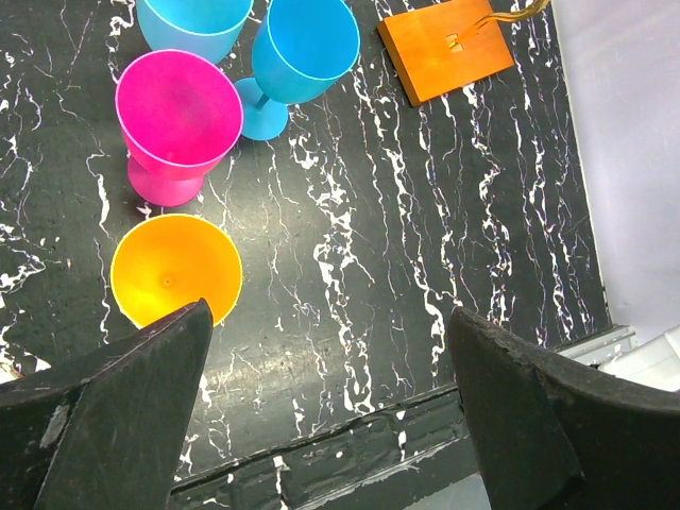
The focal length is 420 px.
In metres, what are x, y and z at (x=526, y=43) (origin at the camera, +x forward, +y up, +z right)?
(0.698, 0.364, 0.329)

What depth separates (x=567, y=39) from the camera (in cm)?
74.2

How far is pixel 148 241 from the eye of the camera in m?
0.31

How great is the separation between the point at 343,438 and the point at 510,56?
0.61m

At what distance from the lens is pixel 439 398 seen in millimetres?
561

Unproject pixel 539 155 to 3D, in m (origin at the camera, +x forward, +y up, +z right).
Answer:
(0.688, 0.170, 0.344)

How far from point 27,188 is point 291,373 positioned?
320 millimetres

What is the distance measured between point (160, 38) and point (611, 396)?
0.35 meters

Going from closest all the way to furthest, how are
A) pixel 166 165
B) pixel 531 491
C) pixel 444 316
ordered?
pixel 531 491 < pixel 166 165 < pixel 444 316

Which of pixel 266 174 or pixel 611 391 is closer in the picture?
pixel 611 391

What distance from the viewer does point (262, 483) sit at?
452 millimetres

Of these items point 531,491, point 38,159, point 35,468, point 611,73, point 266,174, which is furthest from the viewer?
point 611,73

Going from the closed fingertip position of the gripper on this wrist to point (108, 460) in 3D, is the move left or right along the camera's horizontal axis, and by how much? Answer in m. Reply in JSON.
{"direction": "left", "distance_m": 0.043}

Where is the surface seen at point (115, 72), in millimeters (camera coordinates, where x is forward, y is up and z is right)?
(420, 189, -222)

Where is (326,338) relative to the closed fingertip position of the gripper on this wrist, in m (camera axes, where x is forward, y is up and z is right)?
(0.348, -0.077, -0.005)

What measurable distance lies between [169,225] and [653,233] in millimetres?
762

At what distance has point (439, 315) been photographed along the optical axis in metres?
0.57

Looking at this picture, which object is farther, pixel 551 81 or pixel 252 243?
pixel 551 81

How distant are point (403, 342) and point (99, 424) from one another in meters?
0.49

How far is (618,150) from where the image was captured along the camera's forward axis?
0.72 meters

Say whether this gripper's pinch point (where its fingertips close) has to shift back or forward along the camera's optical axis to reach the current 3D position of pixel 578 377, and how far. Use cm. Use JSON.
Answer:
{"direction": "back", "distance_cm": 6.8}

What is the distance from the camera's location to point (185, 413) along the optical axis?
0.408ft

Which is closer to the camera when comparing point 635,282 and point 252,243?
point 252,243

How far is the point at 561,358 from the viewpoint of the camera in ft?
0.31

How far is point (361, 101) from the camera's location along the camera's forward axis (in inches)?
21.50

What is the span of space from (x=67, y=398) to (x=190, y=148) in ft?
1.11

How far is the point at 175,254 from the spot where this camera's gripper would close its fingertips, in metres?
0.24
